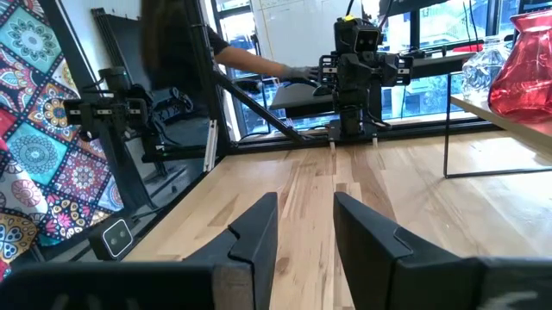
(1) Looking at the image, how far left or right of the fingertips is the pink vase at (520, 96)? No need to be exact.
Solution: 23 centimeters to the right
(2) If the hand keeps moving straight where it points, how far until the fingertips are level with the pink vase at (520, 96)? No need to be exact.
Solution: 18 centimeters
(3) In the hand cam, gripper up or down to aim squarely at the pink vase at (520, 96)?
Solution: Up
